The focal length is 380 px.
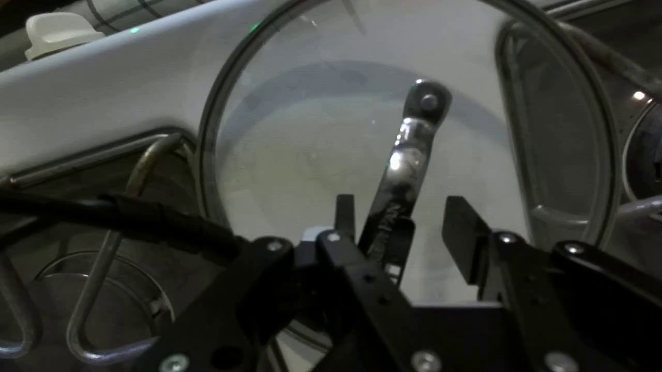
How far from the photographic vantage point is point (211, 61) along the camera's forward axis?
0.661 ft

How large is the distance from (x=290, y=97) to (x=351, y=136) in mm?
40

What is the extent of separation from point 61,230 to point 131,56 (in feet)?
0.404

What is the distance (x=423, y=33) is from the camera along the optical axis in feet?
0.656

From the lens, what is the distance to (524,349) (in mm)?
72

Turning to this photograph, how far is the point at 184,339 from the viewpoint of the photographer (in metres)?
0.080

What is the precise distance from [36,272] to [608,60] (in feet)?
1.134

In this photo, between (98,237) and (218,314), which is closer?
(218,314)

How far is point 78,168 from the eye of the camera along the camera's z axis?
8.59 inches

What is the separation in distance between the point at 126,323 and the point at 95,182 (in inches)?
3.53

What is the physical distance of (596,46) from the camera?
172 millimetres

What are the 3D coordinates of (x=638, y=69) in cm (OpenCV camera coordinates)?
(14.6, -5.7, 18.2)

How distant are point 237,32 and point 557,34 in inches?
6.02

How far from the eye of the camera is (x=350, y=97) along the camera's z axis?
0.682 feet

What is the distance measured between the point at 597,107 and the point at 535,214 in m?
0.073

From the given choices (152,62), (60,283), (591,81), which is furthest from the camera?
(60,283)

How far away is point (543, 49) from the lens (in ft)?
0.670

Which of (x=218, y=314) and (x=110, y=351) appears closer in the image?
(x=218, y=314)

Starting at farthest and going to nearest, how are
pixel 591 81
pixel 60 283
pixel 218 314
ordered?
pixel 60 283, pixel 591 81, pixel 218 314

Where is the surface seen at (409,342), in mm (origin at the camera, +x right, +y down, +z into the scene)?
(14, 29, 72)

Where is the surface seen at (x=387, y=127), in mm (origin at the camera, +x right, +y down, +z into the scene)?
(30, -34, 212)

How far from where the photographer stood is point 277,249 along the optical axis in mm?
115
